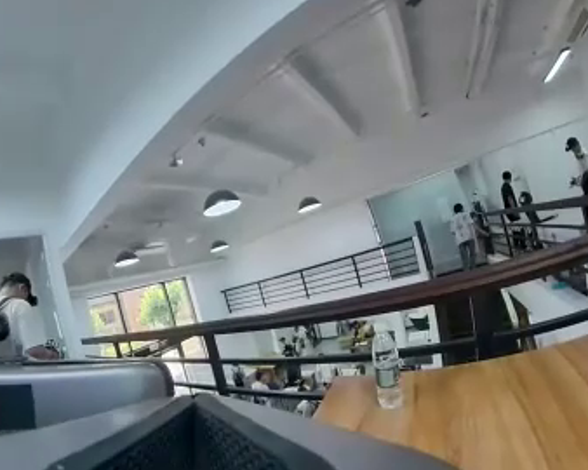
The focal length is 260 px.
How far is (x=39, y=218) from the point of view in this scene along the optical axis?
204.2cm

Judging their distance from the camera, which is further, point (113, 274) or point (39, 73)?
point (113, 274)

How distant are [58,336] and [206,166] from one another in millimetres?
3919

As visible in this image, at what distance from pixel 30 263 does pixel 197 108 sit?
9.933 ft

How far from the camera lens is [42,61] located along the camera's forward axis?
1.516 meters

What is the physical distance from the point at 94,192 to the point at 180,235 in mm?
4872

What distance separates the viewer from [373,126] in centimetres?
607.8

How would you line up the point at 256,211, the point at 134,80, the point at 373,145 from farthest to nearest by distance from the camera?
the point at 256,211, the point at 373,145, the point at 134,80

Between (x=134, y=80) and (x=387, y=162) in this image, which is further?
(x=387, y=162)

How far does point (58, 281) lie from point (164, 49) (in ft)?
8.306

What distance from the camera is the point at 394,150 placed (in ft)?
20.270

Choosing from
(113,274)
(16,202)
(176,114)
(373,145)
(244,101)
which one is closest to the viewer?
(176,114)

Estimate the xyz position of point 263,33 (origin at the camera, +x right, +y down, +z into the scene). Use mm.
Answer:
(-71, -859, 1025)

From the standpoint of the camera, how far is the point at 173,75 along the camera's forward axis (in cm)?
130.5

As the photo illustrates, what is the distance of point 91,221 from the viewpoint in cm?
199.4

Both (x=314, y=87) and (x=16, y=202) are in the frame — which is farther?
(x=314, y=87)

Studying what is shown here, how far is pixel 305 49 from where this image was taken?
10.896 feet

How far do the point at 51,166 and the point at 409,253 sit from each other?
6.985 m

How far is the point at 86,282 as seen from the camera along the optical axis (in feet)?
13.893

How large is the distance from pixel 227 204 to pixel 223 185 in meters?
2.772

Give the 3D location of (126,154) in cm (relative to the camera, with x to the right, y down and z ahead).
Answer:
(-108.7, -59.4, 152.3)

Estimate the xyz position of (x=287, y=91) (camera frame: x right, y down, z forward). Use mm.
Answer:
(7, -2171, 3942)

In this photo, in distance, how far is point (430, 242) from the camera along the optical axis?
6.416m
